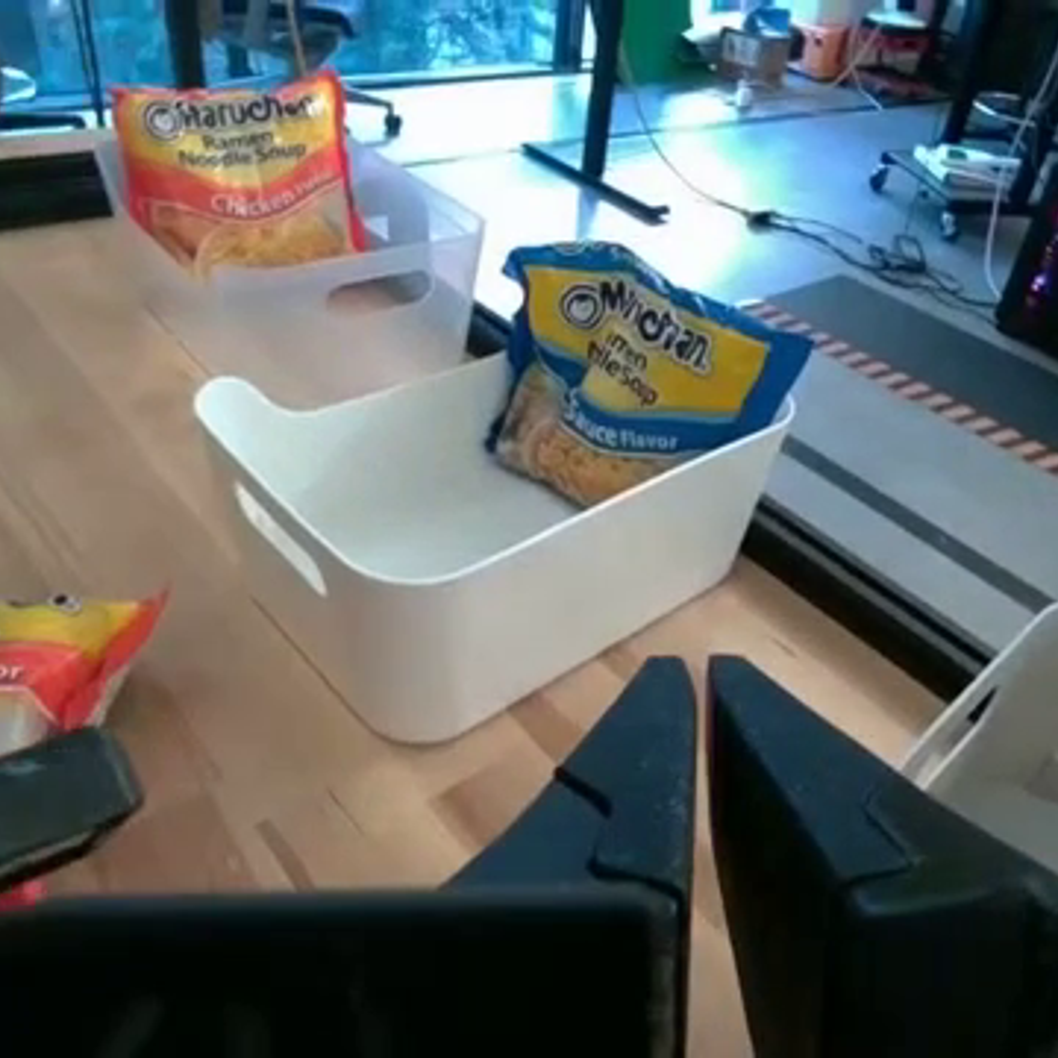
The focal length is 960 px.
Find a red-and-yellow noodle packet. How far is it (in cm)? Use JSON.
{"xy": [236, 171], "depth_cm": 51.9}
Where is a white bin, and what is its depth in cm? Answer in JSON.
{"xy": [445, 586], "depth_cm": 26.9}
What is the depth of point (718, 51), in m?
4.578
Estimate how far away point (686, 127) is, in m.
4.062
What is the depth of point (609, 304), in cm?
38.8
